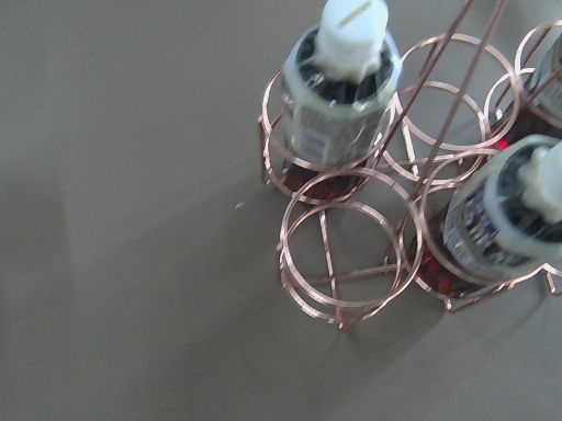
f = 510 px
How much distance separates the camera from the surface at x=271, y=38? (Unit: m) Approximately 0.460 m
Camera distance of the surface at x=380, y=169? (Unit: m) Approximately 0.418 m
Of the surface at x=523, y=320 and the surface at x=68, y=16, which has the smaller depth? The surface at x=523, y=320
